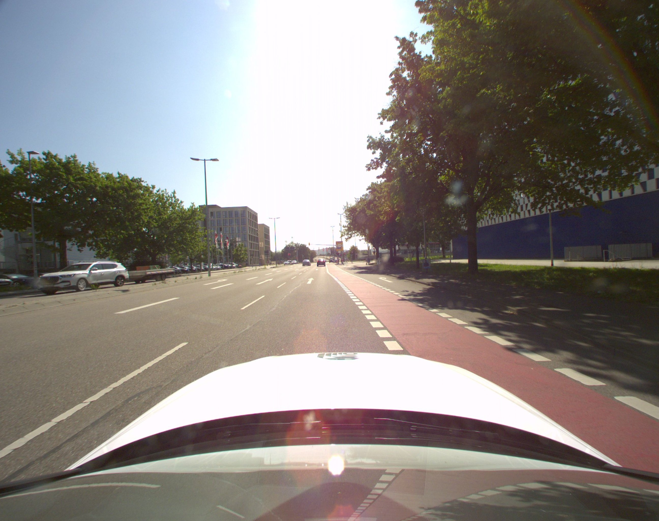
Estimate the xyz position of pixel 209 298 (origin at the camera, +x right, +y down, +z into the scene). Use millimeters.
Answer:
(-5132, 1599, 10180)

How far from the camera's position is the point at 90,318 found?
22.2ft

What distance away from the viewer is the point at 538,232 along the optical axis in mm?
27254

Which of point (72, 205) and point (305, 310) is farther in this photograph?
point (72, 205)

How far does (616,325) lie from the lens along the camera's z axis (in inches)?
190

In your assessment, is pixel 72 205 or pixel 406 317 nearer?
pixel 406 317

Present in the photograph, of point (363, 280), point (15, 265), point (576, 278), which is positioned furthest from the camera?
point (15, 265)

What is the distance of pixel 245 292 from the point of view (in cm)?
1191

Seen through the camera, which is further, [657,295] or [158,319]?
[657,295]

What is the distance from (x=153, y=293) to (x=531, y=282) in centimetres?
1808

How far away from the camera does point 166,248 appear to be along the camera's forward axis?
3320 centimetres

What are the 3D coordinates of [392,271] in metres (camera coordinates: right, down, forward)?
(6.12, 1.28, 25.88)

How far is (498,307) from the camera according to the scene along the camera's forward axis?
736 centimetres

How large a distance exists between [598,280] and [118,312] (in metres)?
18.2

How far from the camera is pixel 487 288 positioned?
35.5ft

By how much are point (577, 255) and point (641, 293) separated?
2116cm

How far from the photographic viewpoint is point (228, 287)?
1427cm

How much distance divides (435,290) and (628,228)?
1994cm

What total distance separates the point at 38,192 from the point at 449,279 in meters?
30.7

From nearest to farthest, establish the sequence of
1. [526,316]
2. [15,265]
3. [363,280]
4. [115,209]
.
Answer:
[526,316], [363,280], [115,209], [15,265]

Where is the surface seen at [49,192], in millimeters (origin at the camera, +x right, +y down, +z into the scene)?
(-22166, -5094, 19205)

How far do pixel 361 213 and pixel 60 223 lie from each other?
1146 inches

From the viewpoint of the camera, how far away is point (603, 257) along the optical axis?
2100 centimetres
